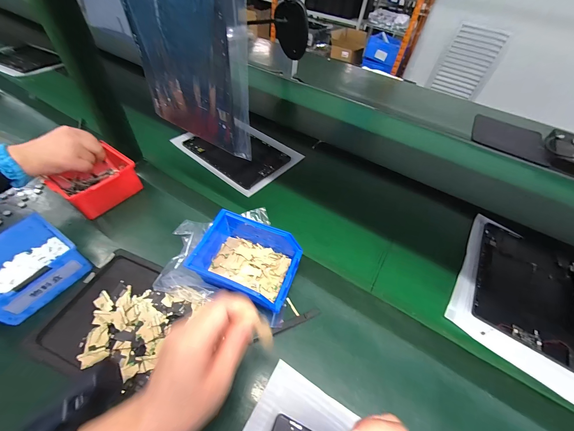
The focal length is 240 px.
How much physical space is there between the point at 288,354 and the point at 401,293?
0.21 m

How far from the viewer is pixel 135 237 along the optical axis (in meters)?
0.48

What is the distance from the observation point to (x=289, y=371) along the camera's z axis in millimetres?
316

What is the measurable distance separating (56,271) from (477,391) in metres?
0.62

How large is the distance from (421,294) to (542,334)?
18.9cm

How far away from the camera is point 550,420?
1.021 feet

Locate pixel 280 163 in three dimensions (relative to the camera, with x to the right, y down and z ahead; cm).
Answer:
(-1.7, -13.4, 62.5)

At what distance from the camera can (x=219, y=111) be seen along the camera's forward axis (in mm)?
323

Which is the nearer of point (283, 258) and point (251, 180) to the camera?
point (283, 258)

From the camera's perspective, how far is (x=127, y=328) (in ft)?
1.10

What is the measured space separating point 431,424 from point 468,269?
275 mm

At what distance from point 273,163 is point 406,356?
47.7 cm

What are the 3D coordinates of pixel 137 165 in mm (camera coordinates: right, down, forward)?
(-359, -120, 588)

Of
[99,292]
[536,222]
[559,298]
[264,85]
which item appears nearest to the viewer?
[99,292]

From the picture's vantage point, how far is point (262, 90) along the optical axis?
106.4 cm

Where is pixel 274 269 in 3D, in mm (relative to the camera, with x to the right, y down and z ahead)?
(-21, 87, 395)

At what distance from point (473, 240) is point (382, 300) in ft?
0.88

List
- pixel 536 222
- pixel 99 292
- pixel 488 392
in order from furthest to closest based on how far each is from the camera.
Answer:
pixel 536 222 > pixel 99 292 > pixel 488 392

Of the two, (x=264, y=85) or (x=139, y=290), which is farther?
(x=264, y=85)

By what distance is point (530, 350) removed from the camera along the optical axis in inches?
14.56

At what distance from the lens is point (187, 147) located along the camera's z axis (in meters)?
0.66

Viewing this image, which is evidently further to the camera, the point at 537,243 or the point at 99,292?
the point at 537,243

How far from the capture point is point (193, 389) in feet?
0.59
